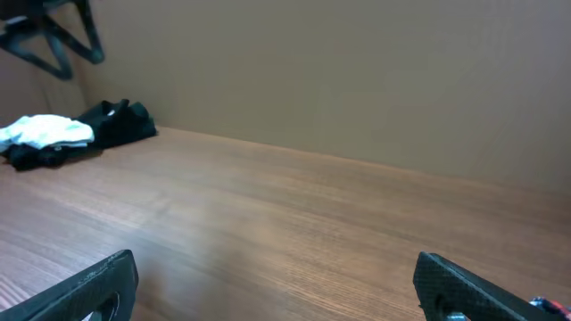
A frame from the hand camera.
Find out if the point at <335, 307> is farther than 51 centimetres from the camera
True or false?
Answer:
False.
Depth reading at the point at <426, 102>?
Answer:
52.9 centimetres.
What is the distance between the camera and the point at <443, 254>?
Answer:
36.6 centimetres.
